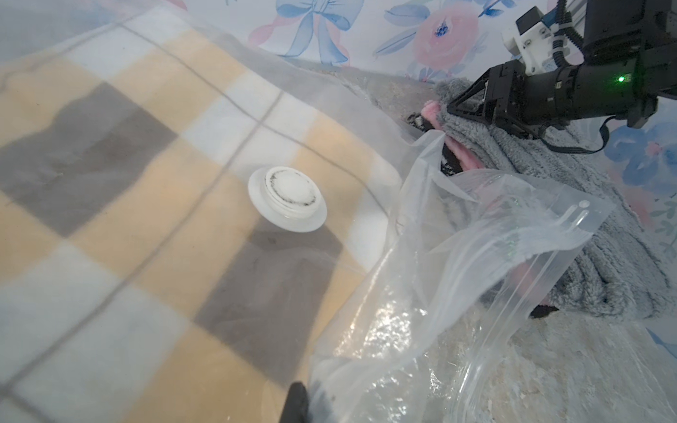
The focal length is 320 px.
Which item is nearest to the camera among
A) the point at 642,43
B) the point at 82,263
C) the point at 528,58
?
the point at 82,263

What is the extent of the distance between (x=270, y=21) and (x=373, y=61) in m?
0.213

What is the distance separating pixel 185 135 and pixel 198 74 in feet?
0.213

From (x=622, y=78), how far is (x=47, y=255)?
0.481 metres

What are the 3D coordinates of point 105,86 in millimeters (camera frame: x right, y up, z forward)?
(-157, 79, 204)

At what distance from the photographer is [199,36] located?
0.274 m

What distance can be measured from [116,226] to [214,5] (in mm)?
401

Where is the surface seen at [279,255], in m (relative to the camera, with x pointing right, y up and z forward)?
(-0.037, -0.025, 0.196)

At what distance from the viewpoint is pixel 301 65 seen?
545 mm

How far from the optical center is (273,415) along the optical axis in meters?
0.150

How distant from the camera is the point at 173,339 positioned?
0.144 metres

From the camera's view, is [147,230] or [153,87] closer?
[147,230]

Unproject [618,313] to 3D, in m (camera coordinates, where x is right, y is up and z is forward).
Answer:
(0.300, -0.104, 0.382)

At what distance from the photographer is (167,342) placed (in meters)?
0.142

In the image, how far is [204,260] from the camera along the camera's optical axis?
17.3 centimetres

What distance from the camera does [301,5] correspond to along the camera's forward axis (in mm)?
490

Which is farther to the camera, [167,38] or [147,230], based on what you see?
[167,38]

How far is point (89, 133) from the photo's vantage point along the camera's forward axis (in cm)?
18.3

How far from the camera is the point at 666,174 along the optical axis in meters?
0.596

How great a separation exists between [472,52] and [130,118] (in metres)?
0.686

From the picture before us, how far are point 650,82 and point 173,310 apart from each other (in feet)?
1.430

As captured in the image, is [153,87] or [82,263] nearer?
[82,263]

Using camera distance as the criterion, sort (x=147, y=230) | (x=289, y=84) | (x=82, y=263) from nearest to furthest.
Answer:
(x=82, y=263)
(x=147, y=230)
(x=289, y=84)
